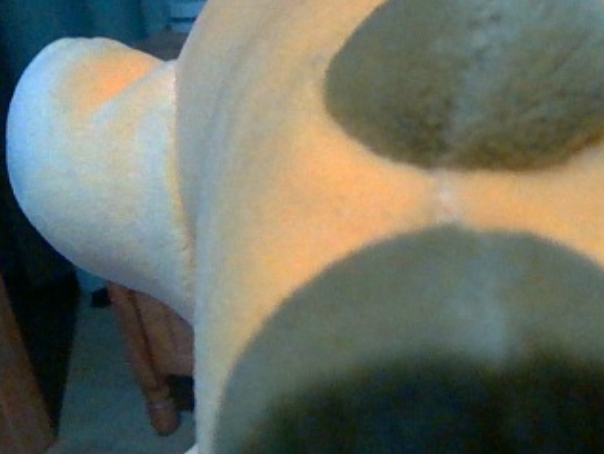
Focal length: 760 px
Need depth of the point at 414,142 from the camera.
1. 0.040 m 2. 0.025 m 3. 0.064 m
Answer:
3. 0.064 m
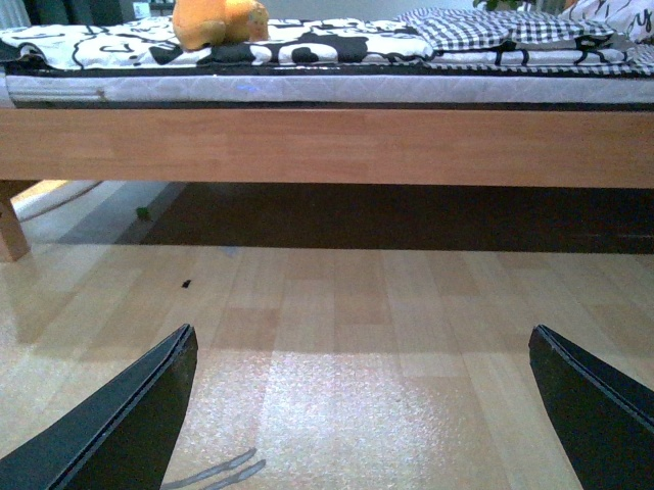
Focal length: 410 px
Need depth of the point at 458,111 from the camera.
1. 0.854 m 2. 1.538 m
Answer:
1. 0.854 m
